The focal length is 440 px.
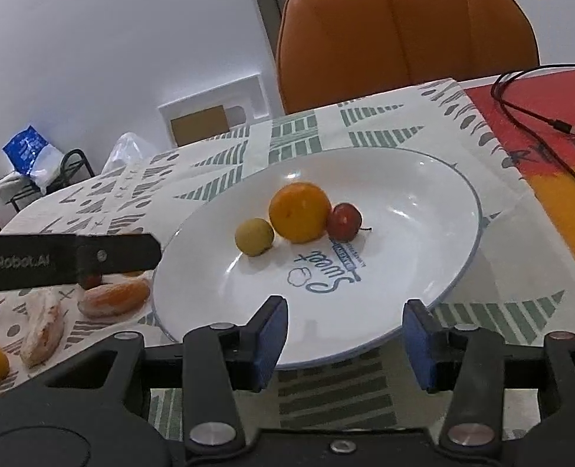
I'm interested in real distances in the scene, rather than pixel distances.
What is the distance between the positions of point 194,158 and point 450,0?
0.55m

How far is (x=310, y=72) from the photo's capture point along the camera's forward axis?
70.0 centimetres

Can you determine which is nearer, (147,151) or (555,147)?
(555,147)

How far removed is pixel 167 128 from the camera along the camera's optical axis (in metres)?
1.78

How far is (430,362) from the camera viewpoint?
9.0 cm

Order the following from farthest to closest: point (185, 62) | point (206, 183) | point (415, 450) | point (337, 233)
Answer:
point (185, 62)
point (206, 183)
point (337, 233)
point (415, 450)

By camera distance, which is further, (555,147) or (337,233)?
(555,147)

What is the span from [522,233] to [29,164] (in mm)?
2036

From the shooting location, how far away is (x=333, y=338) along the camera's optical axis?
0.23m

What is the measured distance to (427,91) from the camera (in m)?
0.48

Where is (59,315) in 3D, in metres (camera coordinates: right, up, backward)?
(-0.190, -0.070, -0.326)

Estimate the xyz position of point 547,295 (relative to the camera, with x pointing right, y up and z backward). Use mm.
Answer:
(134, -35, -200)

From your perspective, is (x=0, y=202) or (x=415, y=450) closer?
(x=415, y=450)

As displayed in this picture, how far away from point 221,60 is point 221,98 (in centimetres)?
15.5

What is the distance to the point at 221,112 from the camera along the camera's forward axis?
173.7 centimetres

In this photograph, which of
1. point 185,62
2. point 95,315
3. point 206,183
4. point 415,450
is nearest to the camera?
point 415,450

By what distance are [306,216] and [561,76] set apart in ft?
1.28

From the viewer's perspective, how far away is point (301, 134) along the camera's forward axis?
0.48 meters

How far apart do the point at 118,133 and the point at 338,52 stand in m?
1.43

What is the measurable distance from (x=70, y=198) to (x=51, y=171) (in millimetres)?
1436

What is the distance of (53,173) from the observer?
5.844 ft

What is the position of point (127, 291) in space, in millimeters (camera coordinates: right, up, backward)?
(-121, -45, -316)

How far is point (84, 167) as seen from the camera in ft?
6.30
